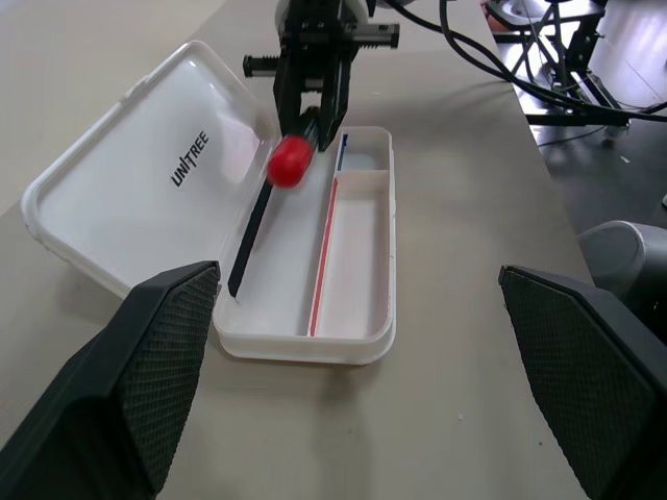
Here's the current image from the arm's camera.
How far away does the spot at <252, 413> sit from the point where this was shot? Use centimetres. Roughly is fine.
about 17 cm
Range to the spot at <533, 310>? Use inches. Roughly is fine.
about 3 in
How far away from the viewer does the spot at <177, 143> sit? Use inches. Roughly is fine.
about 9 in
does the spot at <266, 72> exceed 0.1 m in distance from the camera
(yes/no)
yes
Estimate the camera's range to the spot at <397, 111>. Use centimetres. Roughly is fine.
about 36 cm
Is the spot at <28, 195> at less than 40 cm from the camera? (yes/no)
yes
